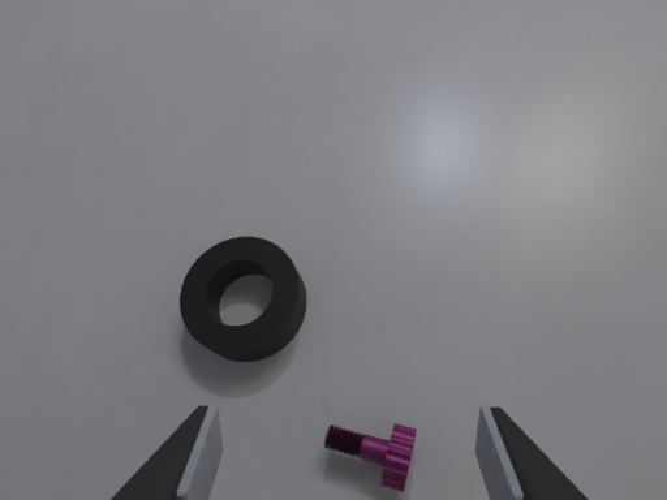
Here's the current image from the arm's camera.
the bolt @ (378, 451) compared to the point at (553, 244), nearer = The bolt @ (378, 451).
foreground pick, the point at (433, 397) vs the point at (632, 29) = The point at (433, 397).
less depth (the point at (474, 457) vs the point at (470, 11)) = The point at (474, 457).
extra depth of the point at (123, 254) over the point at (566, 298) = 44 mm.
